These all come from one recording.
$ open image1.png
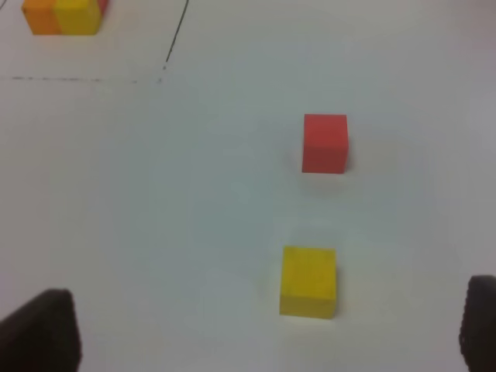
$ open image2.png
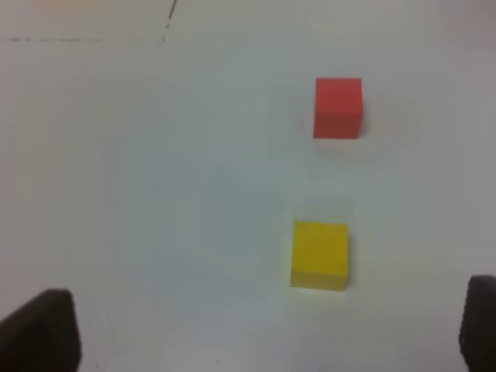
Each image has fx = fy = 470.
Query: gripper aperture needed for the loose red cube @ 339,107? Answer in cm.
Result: 4.1
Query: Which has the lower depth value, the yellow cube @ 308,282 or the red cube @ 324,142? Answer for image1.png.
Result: yellow cube
